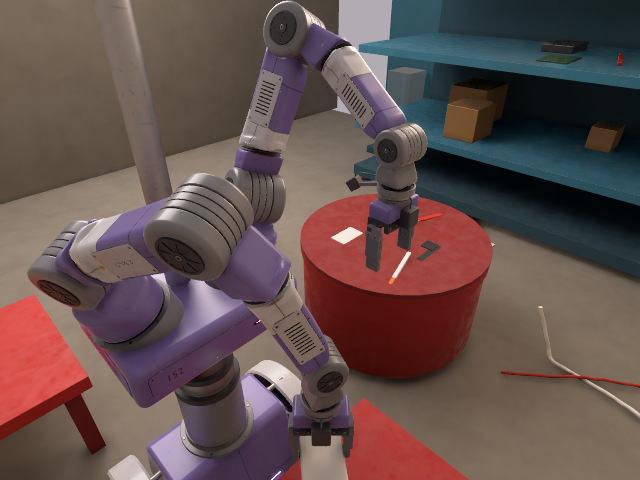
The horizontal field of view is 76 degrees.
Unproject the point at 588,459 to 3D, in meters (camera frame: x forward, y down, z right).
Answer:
(1.417, 0.753, 0.921)

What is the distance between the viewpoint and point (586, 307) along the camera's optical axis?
2065mm

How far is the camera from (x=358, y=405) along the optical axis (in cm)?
103.0

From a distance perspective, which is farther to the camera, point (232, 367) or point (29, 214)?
point (29, 214)

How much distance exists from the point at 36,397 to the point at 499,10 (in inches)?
139.78

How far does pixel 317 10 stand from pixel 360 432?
455.1cm

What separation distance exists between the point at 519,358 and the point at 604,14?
2322 millimetres

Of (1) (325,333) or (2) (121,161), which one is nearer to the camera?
(1) (325,333)

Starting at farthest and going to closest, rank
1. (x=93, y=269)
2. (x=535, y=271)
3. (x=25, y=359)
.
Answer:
1. (x=535, y=271)
2. (x=25, y=359)
3. (x=93, y=269)

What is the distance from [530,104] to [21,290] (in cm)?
357.3

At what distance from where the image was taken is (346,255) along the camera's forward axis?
165.6cm

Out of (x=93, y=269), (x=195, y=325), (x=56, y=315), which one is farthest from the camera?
(x=56, y=315)

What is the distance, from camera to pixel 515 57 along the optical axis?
2.35 metres

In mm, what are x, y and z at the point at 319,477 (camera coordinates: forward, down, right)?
(717, 412, -1)

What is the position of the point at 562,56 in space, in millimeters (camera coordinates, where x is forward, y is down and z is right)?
(2305, -1024, 1354)

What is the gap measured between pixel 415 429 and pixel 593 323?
109.8 cm

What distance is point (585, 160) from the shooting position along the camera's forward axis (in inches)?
95.87

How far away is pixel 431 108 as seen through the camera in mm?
3417

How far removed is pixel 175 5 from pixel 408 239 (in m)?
3.49

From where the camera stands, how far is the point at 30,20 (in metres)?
2.78

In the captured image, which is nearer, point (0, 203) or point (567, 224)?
point (567, 224)

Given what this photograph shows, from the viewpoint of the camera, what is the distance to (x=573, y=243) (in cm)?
235.5

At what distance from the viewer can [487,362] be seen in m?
1.77
